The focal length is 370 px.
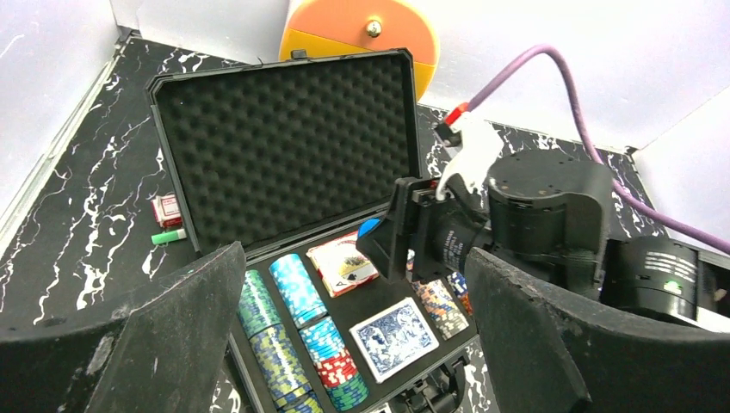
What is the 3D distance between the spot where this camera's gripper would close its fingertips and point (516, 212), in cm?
12.7

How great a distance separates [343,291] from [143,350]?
0.371 m

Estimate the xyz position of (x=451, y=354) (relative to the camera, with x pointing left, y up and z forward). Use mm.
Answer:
(-111, -173, 442)

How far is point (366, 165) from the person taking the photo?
52.7 cm

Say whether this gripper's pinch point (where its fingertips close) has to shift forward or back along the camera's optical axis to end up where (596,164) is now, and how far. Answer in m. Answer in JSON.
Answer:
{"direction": "forward", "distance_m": 0.072}

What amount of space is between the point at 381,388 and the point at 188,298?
350 mm

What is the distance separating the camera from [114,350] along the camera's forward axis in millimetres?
71

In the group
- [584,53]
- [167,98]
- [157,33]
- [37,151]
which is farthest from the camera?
[584,53]

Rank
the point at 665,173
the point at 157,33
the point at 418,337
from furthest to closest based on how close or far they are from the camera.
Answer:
the point at 665,173, the point at 157,33, the point at 418,337

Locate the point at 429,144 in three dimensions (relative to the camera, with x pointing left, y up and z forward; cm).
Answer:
(-13.6, 12.5, 71.4)

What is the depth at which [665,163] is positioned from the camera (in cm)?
86.1

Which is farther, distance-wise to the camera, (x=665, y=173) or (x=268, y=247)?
(x=665, y=173)

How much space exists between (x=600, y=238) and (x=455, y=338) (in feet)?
0.912

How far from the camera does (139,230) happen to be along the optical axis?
47.1 cm

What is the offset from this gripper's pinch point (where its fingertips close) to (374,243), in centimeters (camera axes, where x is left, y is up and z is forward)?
(-1.9, -1.7, 23.4)

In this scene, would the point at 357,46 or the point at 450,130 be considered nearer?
the point at 450,130

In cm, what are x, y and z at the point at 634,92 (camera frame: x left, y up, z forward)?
(-58.7, 25.1, 78.3)

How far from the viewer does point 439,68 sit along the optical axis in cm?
73.5

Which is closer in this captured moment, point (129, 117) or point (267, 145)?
point (267, 145)

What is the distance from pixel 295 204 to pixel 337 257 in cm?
8.7

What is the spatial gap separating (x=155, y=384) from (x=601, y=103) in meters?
0.963

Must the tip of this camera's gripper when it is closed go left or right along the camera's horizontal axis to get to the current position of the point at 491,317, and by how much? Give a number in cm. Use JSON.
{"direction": "right", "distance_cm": 4.5}

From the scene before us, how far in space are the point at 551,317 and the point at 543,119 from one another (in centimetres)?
87.3

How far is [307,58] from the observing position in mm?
436

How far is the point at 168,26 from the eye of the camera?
65.2 cm

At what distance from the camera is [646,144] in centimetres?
91.0

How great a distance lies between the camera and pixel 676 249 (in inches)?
9.26
